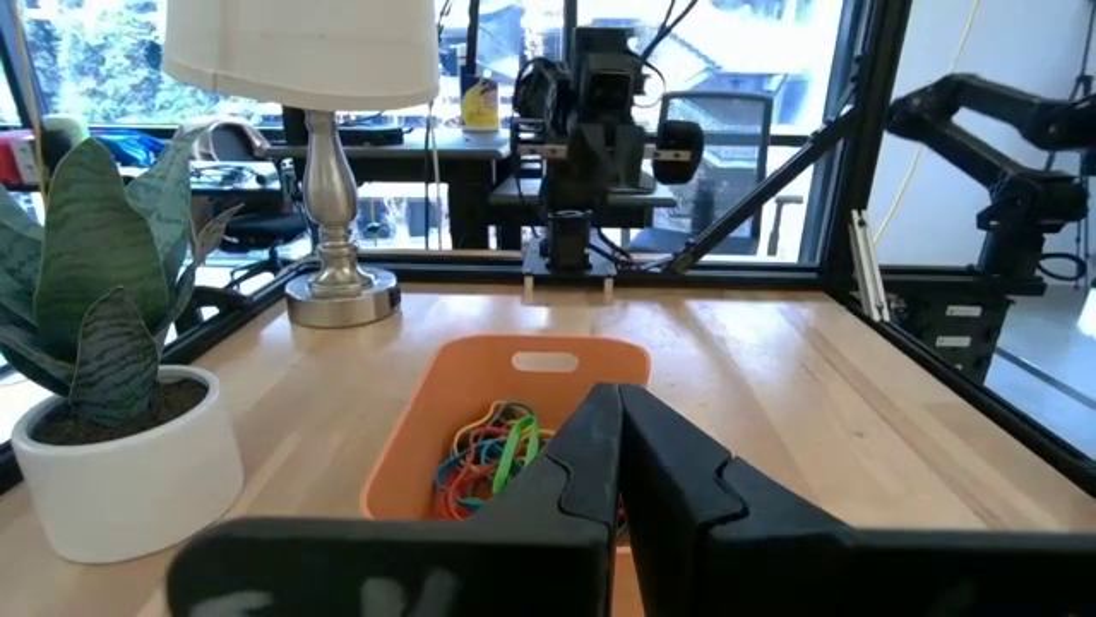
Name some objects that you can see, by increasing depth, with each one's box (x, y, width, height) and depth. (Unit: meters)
- potted plant: [0, 135, 243, 427]; 0.287 m
- orange plastic bin: [360, 334, 291, 281]; 0.402 m
- table lamp: [164, 0, 274, 327]; 0.489 m
- black desk: [265, 129, 245, 120]; 1.285 m
- black office chair: [209, 123, 99, 165]; 2.041 m

